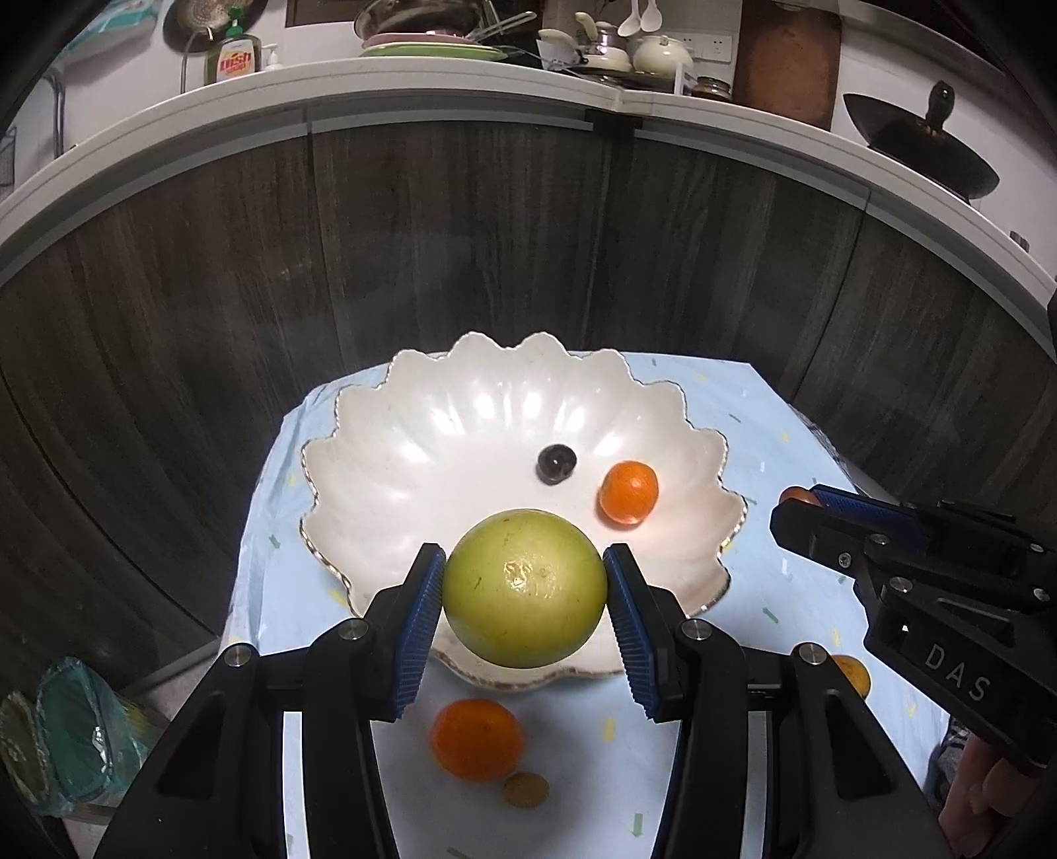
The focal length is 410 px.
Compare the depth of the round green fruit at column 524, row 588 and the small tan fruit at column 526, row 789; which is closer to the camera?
round green fruit
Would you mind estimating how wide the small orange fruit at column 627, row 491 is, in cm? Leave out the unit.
3.9
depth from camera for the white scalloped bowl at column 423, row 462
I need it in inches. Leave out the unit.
12.3
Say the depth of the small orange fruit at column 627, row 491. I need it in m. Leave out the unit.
0.265
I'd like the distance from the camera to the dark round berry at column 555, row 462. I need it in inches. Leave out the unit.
11.8
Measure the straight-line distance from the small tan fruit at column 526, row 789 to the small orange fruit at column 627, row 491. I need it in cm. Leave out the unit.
19.4
